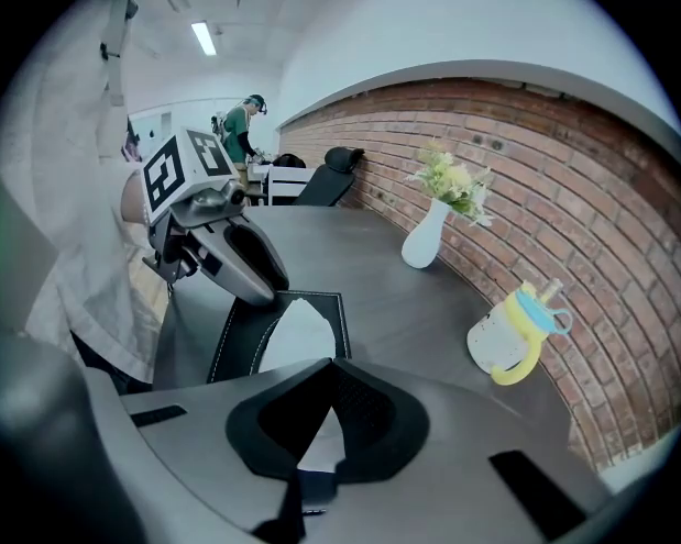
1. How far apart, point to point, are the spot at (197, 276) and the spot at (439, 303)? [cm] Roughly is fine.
about 57 cm
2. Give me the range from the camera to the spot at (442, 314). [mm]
about 352 mm
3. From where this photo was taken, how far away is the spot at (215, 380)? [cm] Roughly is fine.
about 11 cm
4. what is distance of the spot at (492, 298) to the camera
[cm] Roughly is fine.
about 43 cm
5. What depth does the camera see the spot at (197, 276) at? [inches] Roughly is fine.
about 11 in
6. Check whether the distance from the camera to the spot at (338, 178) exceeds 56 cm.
yep
